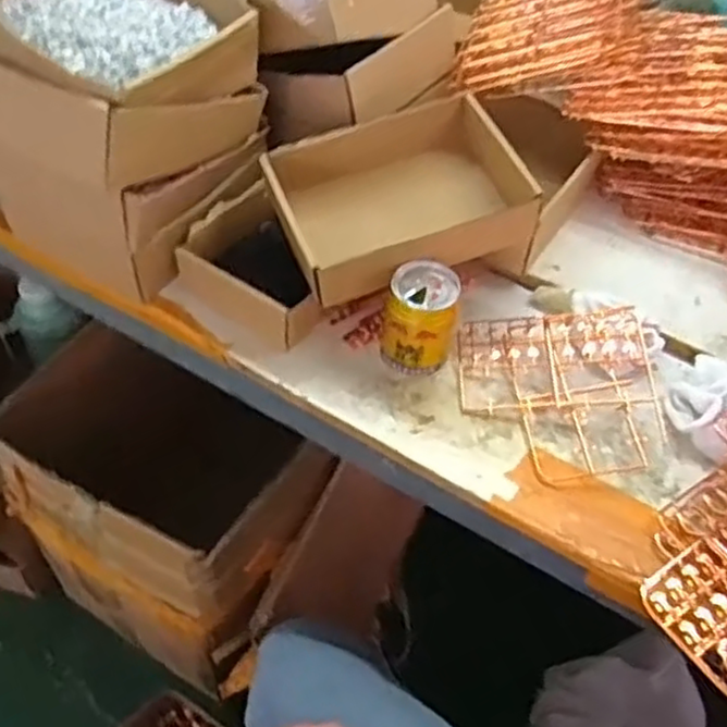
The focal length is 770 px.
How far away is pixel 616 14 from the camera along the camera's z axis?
2.658 ft

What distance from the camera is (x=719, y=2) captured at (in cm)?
164.5

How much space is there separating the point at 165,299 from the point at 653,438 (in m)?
0.457

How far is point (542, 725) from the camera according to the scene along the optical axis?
1.059 meters

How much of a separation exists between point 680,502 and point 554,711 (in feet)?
1.936

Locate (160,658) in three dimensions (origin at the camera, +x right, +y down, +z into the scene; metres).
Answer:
(-0.283, 0.411, 1.068)

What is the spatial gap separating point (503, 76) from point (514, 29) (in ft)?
0.390

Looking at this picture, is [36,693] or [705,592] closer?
[705,592]

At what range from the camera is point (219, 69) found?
2.209 feet

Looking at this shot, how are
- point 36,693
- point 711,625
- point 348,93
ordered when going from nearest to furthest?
point 711,625 → point 348,93 → point 36,693

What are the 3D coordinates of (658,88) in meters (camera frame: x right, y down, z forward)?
(0.289, -0.269, 0.750)

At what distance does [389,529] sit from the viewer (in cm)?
122.2

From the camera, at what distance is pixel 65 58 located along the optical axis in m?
0.634

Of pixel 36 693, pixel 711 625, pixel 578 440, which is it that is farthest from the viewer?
pixel 36 693

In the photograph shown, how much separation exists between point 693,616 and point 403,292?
0.332m

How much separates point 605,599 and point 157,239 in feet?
1.611

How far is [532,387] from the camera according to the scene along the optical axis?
69.5 cm

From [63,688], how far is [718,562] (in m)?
0.970

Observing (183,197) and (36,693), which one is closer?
(183,197)

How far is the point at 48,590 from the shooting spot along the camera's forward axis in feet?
3.913

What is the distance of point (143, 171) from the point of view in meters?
0.636

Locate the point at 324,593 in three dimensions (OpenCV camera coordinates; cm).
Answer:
(-6.0, 35.9, 119.7)
